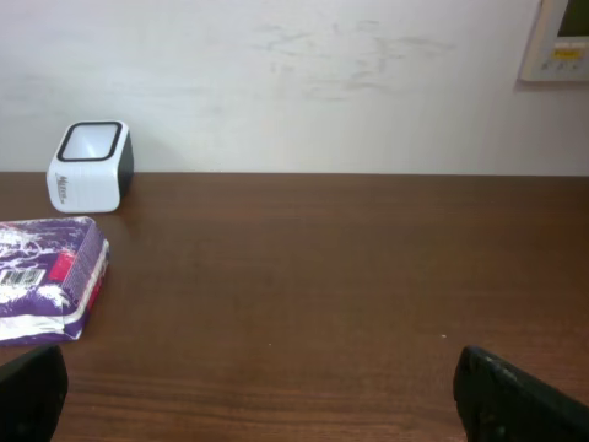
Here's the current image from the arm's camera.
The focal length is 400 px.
**Of the two, point x=547, y=418 and point x=287, y=227, which one is farther back?
A. point x=547, y=418 B. point x=287, y=227**
B

**Compute the norm of the vector from point x=547, y=418 to point x=536, y=160.
A. 44.5 inches B. 75.2 inches C. 26.3 inches D. 127.1 inches**
C

**How much distance separates the camera from point x=452, y=103?
A. 38.8 inches B. 65.0 inches C. 23.1 inches**
C

